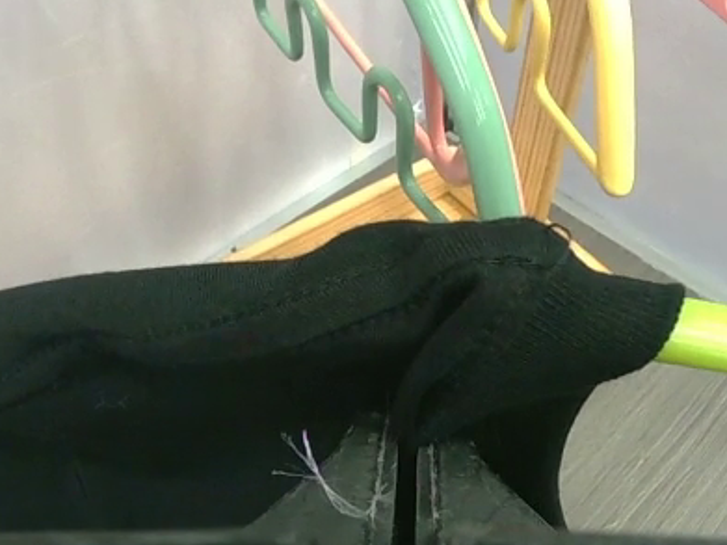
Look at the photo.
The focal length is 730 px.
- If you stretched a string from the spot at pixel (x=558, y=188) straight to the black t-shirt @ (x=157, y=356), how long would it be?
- Approximately 72.8 cm.
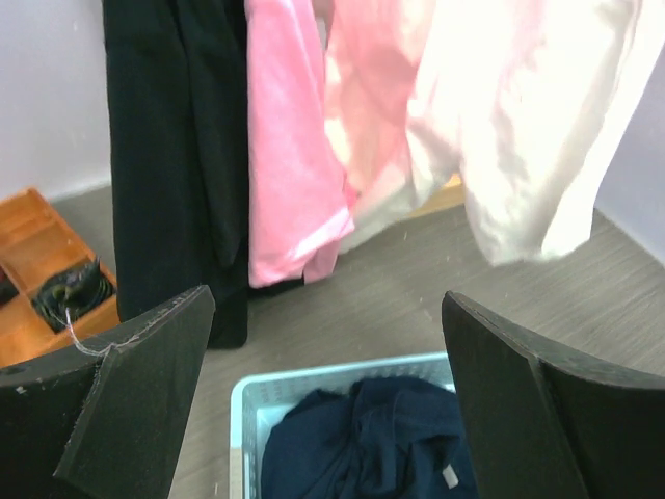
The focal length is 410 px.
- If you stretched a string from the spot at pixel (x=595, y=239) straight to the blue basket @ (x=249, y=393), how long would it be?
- Approximately 57.8 cm.
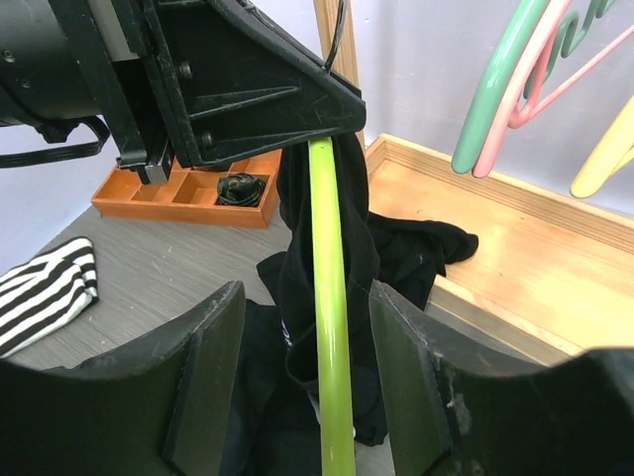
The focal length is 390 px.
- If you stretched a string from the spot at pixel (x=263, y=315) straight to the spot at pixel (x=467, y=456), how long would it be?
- Approximately 34.0 cm.
